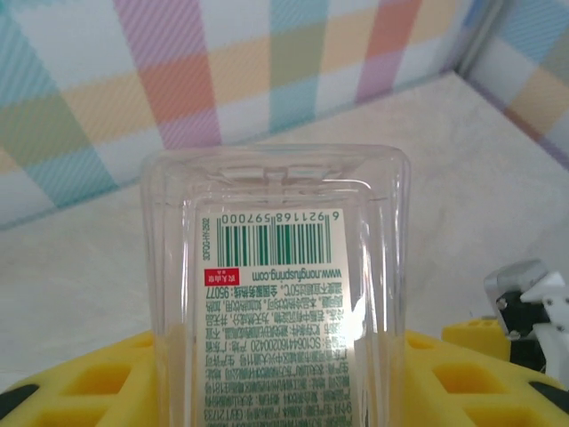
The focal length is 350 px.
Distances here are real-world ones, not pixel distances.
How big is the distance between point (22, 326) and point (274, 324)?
1.530 ft

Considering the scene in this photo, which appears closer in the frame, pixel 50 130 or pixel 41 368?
pixel 41 368

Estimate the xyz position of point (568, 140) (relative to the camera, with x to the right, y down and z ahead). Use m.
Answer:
(0.496, -0.128, 0.593)

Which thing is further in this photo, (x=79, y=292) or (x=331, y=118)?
(x=331, y=118)

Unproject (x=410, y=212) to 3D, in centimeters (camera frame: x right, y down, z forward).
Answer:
(19.3, -0.4, 51.4)

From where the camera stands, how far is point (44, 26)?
0.33 meters

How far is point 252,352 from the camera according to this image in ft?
0.24

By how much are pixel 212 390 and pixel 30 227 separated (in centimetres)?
52.8

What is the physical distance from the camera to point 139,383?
0.206ft

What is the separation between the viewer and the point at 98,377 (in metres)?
0.07

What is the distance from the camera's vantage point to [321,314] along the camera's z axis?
0.07m

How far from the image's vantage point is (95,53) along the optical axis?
14.74 inches

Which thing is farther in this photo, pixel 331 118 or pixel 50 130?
pixel 331 118

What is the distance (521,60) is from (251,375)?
75.8cm

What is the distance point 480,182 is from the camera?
54.6cm

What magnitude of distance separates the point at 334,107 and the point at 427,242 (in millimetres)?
295

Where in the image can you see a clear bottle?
[276,294]

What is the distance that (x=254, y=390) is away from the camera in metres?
0.07
